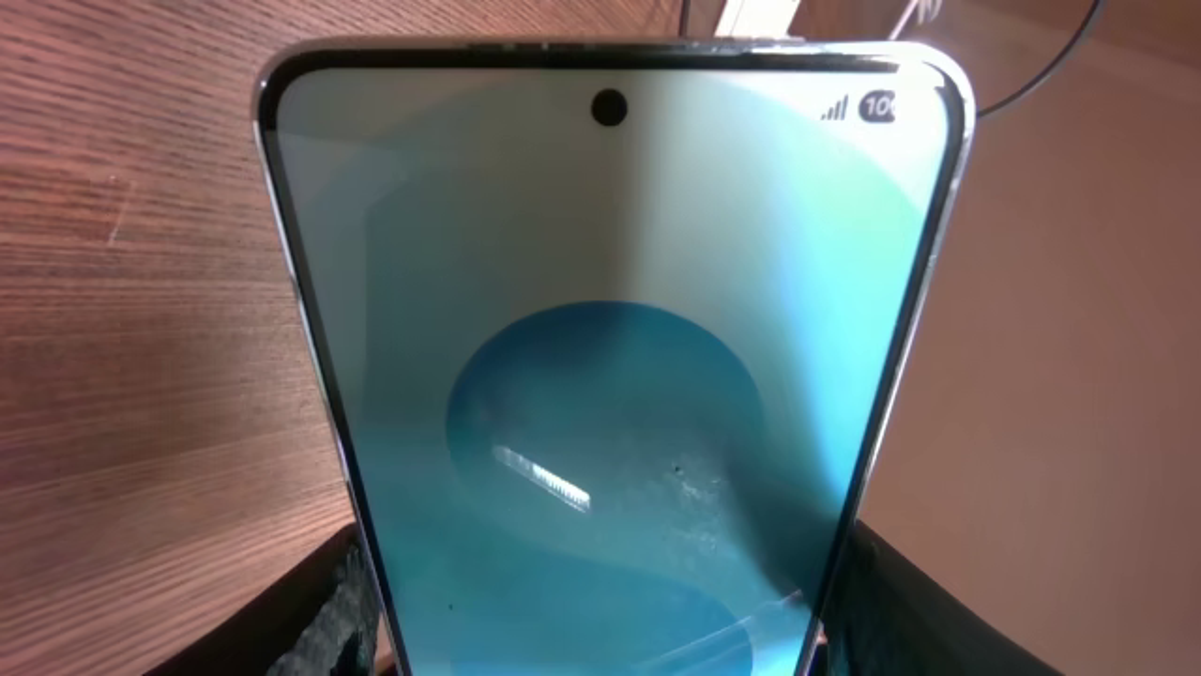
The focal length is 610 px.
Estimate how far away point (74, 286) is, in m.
0.149
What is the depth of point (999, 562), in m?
0.719
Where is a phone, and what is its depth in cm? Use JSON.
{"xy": [610, 231], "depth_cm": 7.0}
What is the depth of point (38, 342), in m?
0.149
